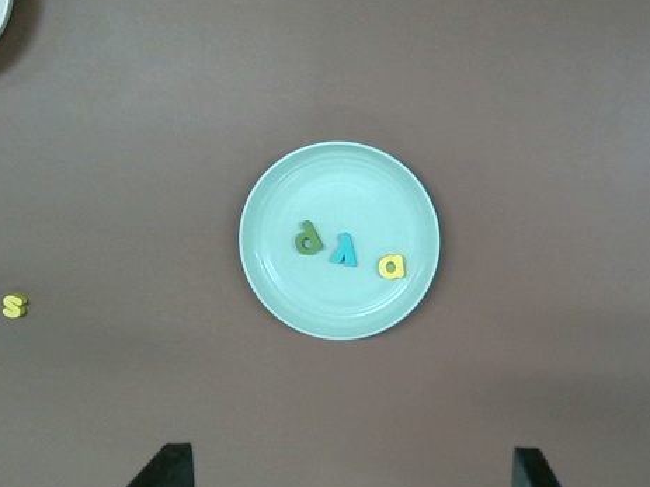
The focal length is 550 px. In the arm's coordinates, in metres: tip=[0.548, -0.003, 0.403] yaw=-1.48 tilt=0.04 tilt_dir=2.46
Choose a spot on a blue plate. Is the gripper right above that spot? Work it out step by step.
Blue plate: at (348, 188)
Spot straight below the gripper: (389, 265)
Error right in the image ≈ -0.040 m
Error up in the image ≈ 0.078 m
Image right, in the arm's axes = (cos(yaw), sin(yaw)) = (cos(-1.48), sin(-1.48)) = (0.091, -0.996)
Image up, in the arm's axes = (-sin(yaw), cos(yaw)) = (0.996, 0.091)
Move = error right · image right + error up · image up = -0.040 · (0.091, -0.996) + 0.078 · (0.996, 0.091) = (0.074, 0.047) m
Goal = tip + move = (0.548, -0.003) + (0.074, 0.047) = (0.622, 0.044) m
Length of the move = √(0.074² + 0.047²) = 0.088 m
Lined up (within 0.02 m)? 0.088 ≥ 0.02, so no
